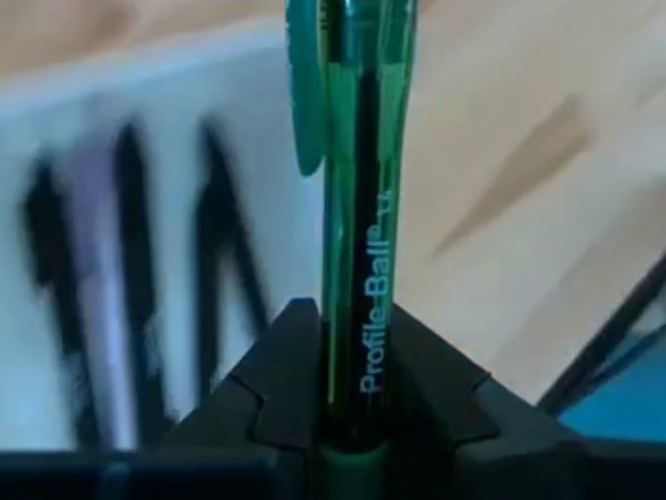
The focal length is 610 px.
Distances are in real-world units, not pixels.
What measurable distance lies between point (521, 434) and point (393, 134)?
0.110 feet

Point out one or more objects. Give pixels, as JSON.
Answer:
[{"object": "green see-through pen", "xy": [355, 91]}]

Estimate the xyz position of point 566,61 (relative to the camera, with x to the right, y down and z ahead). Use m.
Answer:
(0.113, -0.092, 0.302)

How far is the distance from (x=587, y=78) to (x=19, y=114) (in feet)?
0.869

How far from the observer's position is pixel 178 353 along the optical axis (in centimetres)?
22.2

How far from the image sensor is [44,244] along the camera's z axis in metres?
0.188

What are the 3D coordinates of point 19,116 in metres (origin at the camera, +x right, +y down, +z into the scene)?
(-0.095, -0.040, 0.176)

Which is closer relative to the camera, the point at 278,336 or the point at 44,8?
the point at 278,336

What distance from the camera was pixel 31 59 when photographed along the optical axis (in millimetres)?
174

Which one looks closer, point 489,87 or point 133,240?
point 133,240

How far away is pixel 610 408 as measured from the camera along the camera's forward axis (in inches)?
15.20

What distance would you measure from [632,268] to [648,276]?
0.059 feet

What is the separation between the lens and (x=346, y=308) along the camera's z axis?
7.1 cm

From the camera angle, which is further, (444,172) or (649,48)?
(649,48)

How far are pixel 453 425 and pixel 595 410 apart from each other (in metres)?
0.353

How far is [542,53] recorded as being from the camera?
0.292 m

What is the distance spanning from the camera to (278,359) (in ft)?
0.260

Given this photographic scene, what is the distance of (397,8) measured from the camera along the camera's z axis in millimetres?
62
